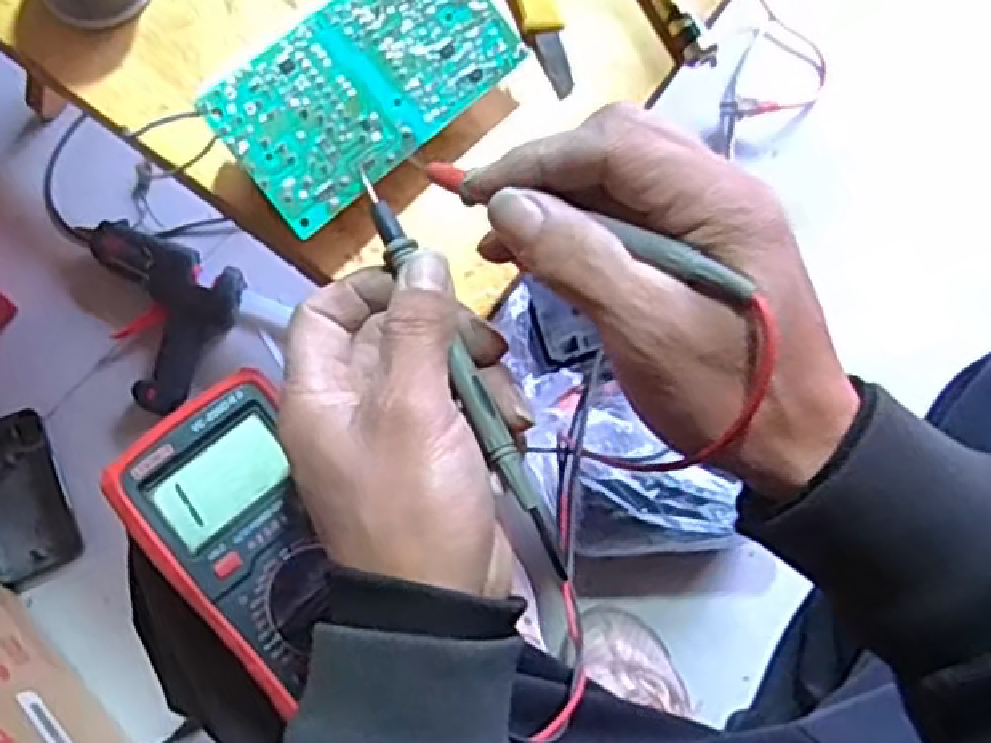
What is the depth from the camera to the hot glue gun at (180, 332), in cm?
93.8
